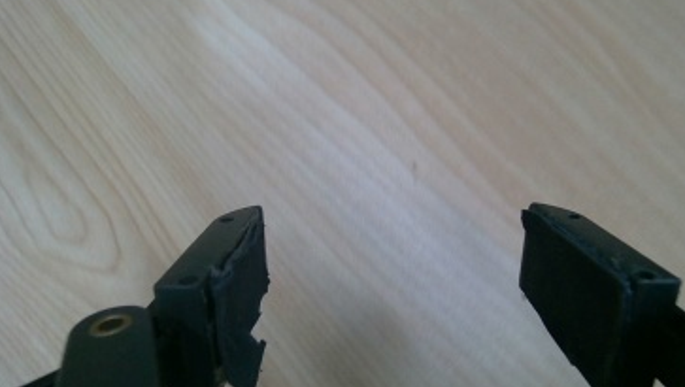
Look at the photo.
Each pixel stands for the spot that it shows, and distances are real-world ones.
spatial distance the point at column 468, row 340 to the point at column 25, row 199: 6 in.
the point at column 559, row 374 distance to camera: 6 in.
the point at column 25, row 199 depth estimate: 5 in.
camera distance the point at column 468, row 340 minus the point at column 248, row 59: -1 in.
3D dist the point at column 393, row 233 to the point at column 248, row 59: 4 in.
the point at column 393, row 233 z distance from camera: 6 in.
